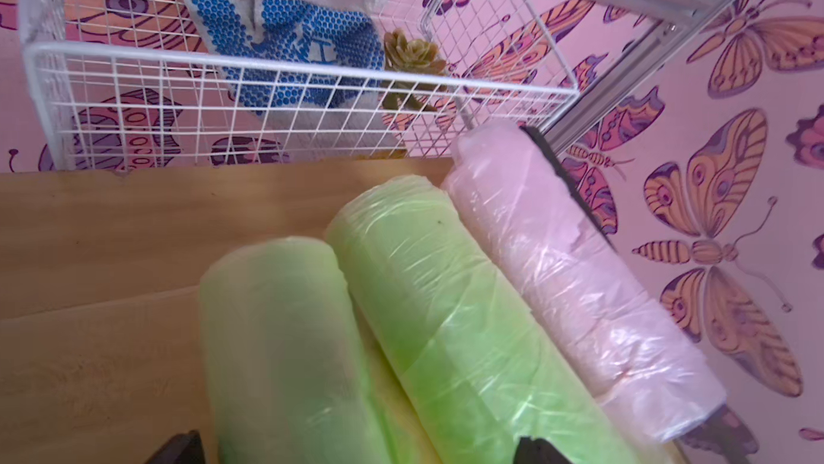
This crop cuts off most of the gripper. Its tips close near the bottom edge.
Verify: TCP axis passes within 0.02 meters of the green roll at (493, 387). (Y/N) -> N
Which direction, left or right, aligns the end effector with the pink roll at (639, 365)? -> right
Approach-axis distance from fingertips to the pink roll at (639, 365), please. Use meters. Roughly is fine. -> 0.05
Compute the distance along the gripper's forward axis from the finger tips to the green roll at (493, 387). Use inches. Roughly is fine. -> 1
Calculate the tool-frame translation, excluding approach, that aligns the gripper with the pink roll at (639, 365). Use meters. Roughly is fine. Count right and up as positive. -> [0.10, -0.02]
